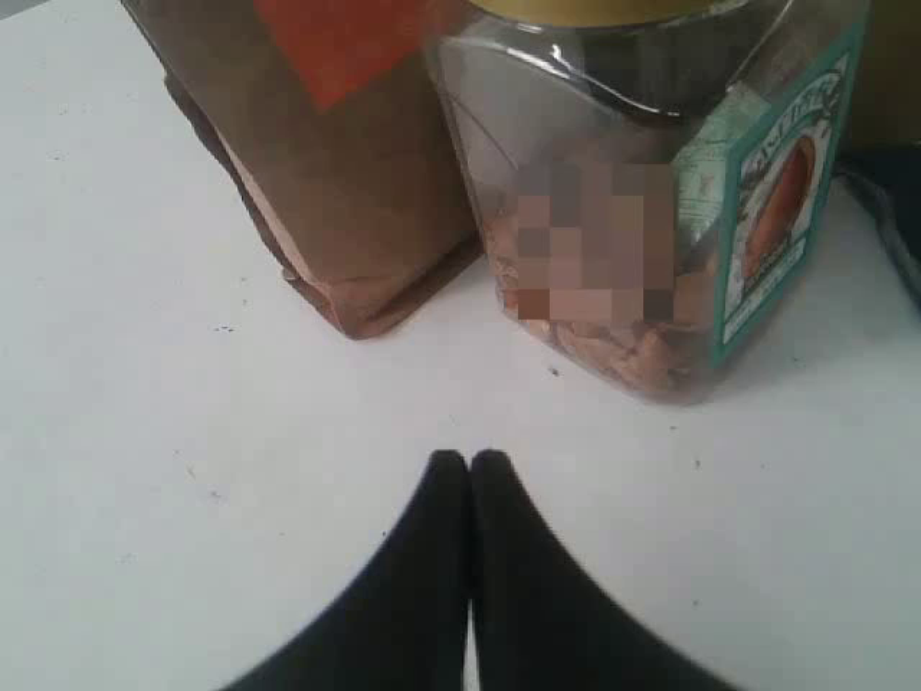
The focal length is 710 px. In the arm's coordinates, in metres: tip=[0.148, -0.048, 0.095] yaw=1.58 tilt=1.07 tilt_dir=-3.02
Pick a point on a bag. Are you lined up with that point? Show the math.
Bag: at (331, 137)
Where the gripper would land, going straight down: (535, 666)
Offset right in the picture ≈ -0.049 m
Offset up in the picture ≈ 0.139 m
Picture right, in the arm's axes = (cos(yaw), sin(yaw)) = (cos(1.58), sin(1.58)) = (-0.009, 1.000)
Picture up, in the arm's axes = (-sin(yaw), cos(yaw)) = (-1.000, -0.009)
Move = offset right × picture right + offset up × picture up = -0.049 × (-0.009, 1.000) + 0.139 × (-1.000, -0.009) = (-0.139, -0.050) m
Target = tip + move = (0.148, -0.048) + (-0.139, -0.050) = (0.009, -0.098) m
Distance to move = √((-0.139)² + (-0.050)²) = 0.148 m
Lined up (within 0.02 m)? 0.148 ≥ 0.02, so no
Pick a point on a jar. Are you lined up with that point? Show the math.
Jar: at (648, 144)
Where the gripper would land, going straight down: (535, 666)
Offset right in the picture ≈ 0.042 m
Offset up in the picture ≈ 0.082 m
Picture right, in the arm's axes = (cos(yaw), sin(yaw)) = (cos(1.58), sin(1.58)) = (-0.009, 1.000)
Picture up, in the arm's axes = (-sin(yaw), cos(yaw)) = (-1.000, -0.009)
Move = offset right × picture right + offset up × picture up = 0.042 × (-0.009, 1.000) + 0.082 × (-1.000, -0.009) = (-0.082, 0.041) m
Target = tip + move = (0.148, -0.048) + (-0.082, 0.041) = (0.066, -0.007) m
Distance to move = √((-0.082)² + 0.041²) = 0.092 m
Lined up (within 0.02 m)? 0.092 ≥ 0.02, so no
